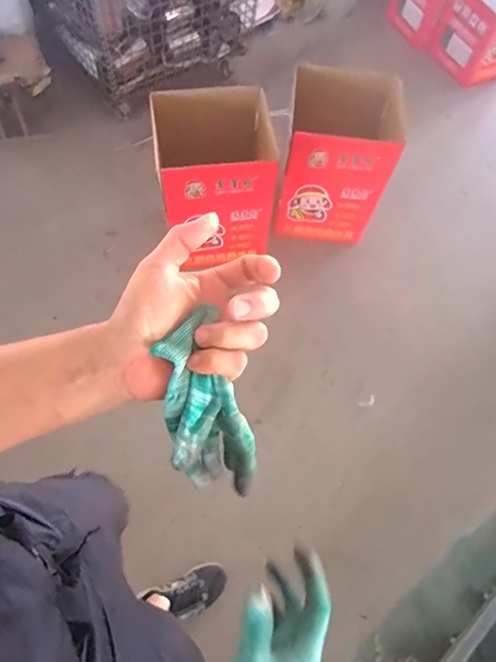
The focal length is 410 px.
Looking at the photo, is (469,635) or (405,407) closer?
(469,635)

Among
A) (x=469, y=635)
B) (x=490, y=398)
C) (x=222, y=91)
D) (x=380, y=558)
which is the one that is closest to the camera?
(x=469, y=635)

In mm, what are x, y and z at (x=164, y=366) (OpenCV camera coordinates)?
(-61, 26, 303)

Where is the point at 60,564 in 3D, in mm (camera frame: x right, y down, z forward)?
(-215, 267, 473)

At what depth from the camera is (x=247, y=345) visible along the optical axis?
31.5cm

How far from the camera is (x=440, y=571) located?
51.19 inches

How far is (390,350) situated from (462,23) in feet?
5.60

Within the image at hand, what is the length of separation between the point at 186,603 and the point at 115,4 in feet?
6.66

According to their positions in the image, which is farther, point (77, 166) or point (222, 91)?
point (77, 166)

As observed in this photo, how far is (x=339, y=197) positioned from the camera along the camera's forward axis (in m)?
1.55

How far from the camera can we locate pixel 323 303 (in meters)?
1.66

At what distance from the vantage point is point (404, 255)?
1740 mm

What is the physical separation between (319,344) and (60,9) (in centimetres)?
187.7

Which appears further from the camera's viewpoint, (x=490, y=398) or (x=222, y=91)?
(x=490, y=398)

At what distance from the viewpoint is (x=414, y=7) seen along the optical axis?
2.16m

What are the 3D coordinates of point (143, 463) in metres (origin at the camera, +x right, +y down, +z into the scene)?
(-0.343, 0.436, 1.356)

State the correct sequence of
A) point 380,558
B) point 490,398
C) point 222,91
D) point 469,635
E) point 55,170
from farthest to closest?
point 55,170
point 490,398
point 222,91
point 380,558
point 469,635

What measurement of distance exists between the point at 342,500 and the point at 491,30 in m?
2.19

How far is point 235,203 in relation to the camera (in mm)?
1401

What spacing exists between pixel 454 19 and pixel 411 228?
3.938ft

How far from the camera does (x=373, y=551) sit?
1255mm

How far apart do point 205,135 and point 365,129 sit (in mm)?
630

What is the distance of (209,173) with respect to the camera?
1317 millimetres
